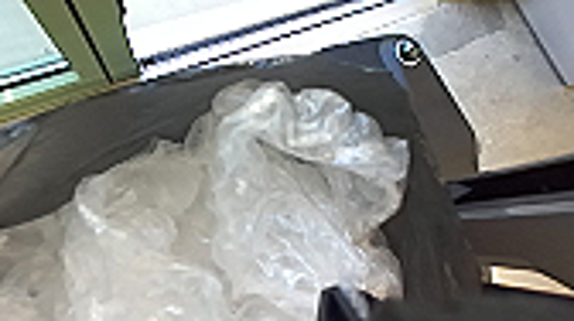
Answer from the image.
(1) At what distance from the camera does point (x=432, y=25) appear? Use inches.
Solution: 38.9in from the camera.
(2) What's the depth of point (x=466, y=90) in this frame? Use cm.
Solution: It's 103.5cm away.
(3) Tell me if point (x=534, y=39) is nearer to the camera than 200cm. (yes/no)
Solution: Yes
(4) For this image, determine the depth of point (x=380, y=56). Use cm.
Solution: Close to 58.1cm.
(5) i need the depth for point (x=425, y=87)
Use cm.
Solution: Estimated at 58.1cm.
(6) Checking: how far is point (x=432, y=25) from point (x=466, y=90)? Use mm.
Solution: I'd say 244mm.
